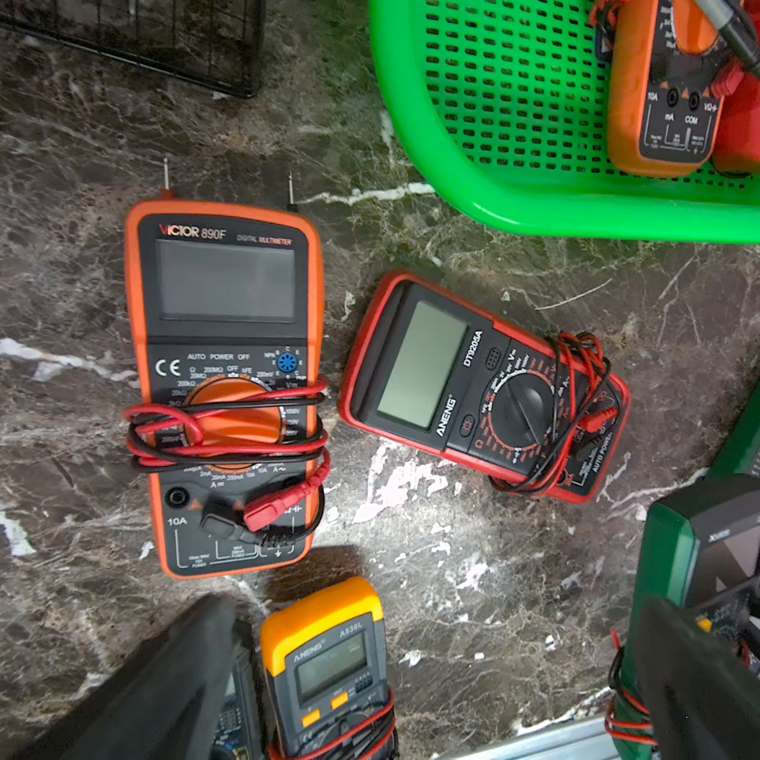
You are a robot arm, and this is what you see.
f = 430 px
Right or left: which way would the orange multimeter at x=226, y=286 need to move to be horizontally centred in the frame? right
To reach the green basket at x=492, y=77, does the orange multimeter at x=226, y=286 need to go left or right, judging by the image? right
is the red multimeter at x=454, y=384 left or right of the orange multimeter at x=226, y=286 in this picture? right
